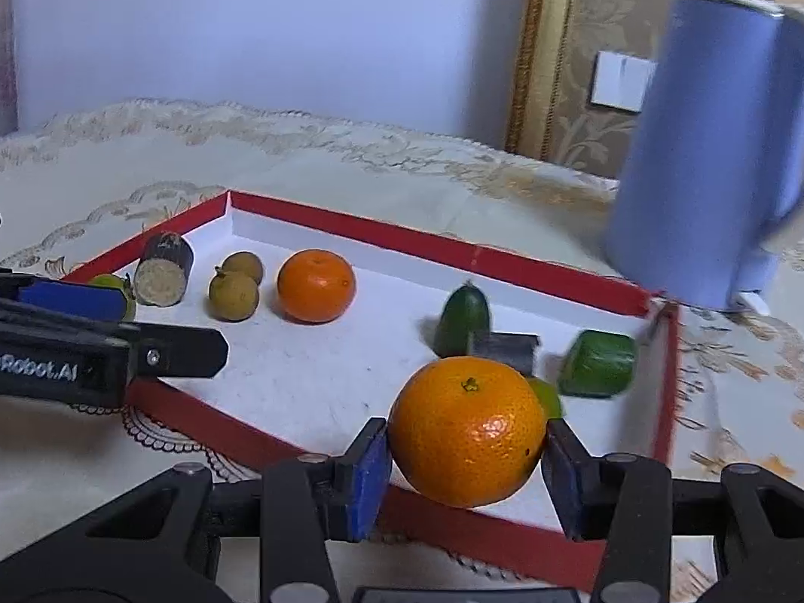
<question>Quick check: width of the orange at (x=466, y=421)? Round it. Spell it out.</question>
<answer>Four centimetres.</answer>
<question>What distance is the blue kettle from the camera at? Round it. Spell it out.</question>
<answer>Thirty-six centimetres.</answer>
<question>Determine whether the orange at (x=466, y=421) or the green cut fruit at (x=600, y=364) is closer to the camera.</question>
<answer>The orange.</answer>
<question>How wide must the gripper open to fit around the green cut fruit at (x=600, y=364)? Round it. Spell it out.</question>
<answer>Four centimetres.</answer>
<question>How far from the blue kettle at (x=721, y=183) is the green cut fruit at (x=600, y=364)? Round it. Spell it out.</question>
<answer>Eighteen centimetres.</answer>
